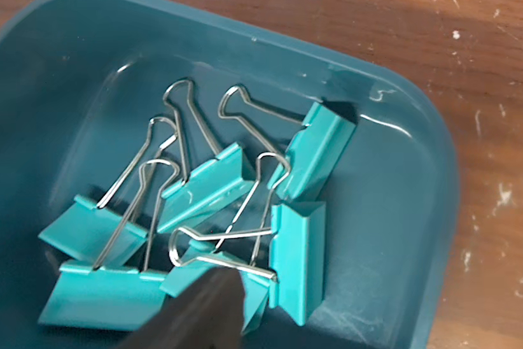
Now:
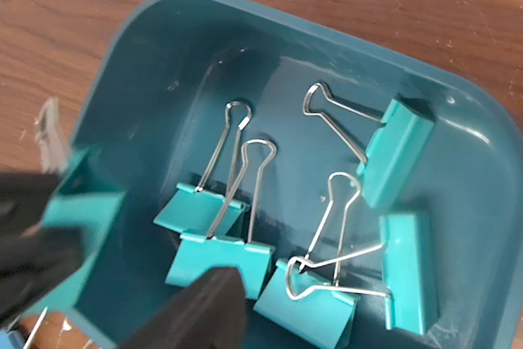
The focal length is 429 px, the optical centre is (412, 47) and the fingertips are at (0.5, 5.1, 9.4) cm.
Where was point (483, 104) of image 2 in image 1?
[413, 98]
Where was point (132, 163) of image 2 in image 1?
[8, 185]
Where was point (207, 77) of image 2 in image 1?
[105, 85]
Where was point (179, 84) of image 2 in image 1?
[72, 93]
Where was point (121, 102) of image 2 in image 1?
out of view
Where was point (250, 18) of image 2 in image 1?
[164, 18]
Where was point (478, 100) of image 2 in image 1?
[409, 93]
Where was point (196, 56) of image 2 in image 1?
[94, 62]
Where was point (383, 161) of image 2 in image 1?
[304, 162]
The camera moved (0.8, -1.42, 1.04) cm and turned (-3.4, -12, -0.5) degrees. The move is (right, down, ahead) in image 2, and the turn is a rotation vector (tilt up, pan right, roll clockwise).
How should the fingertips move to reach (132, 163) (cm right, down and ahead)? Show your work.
Match in image 1: (8, 185)
Lens distortion: small
Without the rotation = (8, 185) rotated by (3.4, 12, 0.5) degrees = (155, 137)
Shift in y = 137 - 163 = -26 px
Pixels from centre = 137 - 47 = 90 px
Depth = (focal length × move down - pixels from centre × move ahead) / shift = (429 × (-1.42) - 90 × 1.04) / (-26) = (-609.18 - 93.6) / (-26) = -702.78 / (-26) = 27.0 cm
Right of the camera ≈ -17.7 cm
Down from the camera ≈ 6.8 cm
From the fingertips = (right, down, depth) - fingertips = (-17.7, 6.8, 27.0) - (0.5, 5.1, 9.4) = (-18.2, 1.7, 17.6) cm
Would the fingertips close on that exact spot? no
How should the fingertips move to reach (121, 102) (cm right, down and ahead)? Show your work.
Match in image 1: out of view, so can't triangulate
Estimated depth ≈ 25.4 cm
Right of the camera ≈ -17.3 cm
Down from the camera ≈ 3.0 cm
From the fingertips = (right, down, depth) - fingertips = (-17.3, 3.0, 25.4) - (0.5, 5.1, 9.4) = (-17.8, -2.1, 16.0) cm
Would the fingertips close on that exact spot? no
